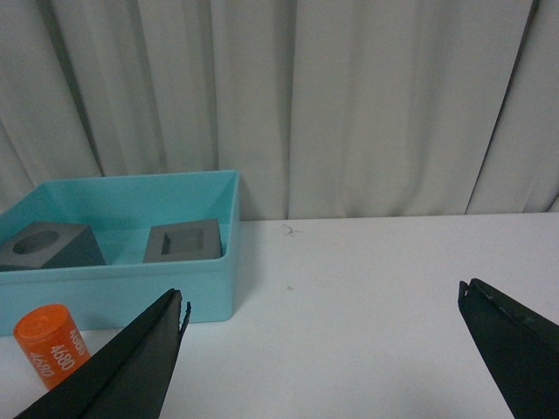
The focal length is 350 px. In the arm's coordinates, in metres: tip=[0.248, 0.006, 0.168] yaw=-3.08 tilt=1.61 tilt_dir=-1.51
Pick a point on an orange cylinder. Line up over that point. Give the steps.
Orange cylinder: at (47, 335)
Where the gripper would land: below the image
Error right in the image: about -0.226 m
Error up in the image: about 0.147 m
Image right, in the arm's axes = (cos(yaw), sin(yaw)) = (cos(-3.08), sin(-3.08)) = (-0.998, -0.062)
Image up, in the arm's axes = (-sin(yaw), cos(yaw)) = (0.062, -0.998)
Move = error right * image right + error up * image up = -0.226 * (-0.998, -0.062) + 0.147 * (0.062, -0.998) = (0.235, -0.133) m
Target = tip + move = (0.248, 0.006) + (0.235, -0.133) = (0.483, -0.127) m
Distance to move = sqrt(0.235^2 + (-0.133)^2) = 0.270 m
Lined up before moving (within 0.02 m)? 0.270 >= 0.02, so no
